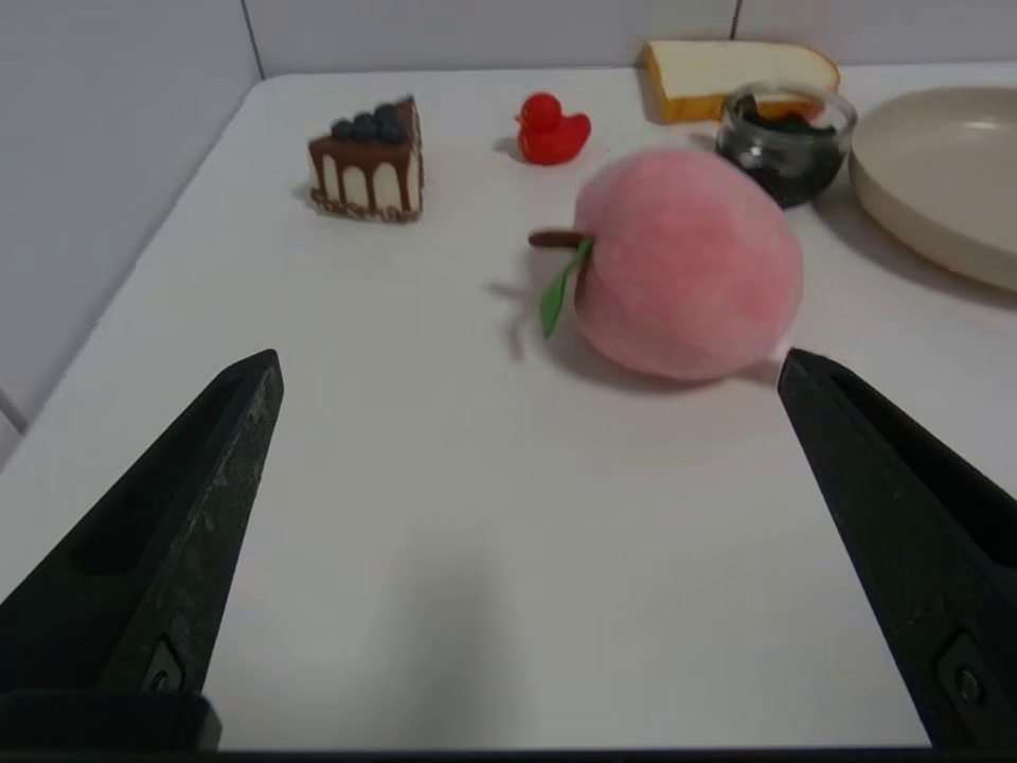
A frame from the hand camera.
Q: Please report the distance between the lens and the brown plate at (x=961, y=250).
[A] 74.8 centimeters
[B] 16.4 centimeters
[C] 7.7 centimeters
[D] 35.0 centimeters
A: D
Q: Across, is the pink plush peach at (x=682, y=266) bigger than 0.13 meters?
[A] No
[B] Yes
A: A
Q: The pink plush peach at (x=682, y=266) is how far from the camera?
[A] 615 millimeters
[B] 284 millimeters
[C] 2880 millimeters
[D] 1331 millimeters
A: B
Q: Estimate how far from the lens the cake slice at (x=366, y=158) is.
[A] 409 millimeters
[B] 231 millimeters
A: A
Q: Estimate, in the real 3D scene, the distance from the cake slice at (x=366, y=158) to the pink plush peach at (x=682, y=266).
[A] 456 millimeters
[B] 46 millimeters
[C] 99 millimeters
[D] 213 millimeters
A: D
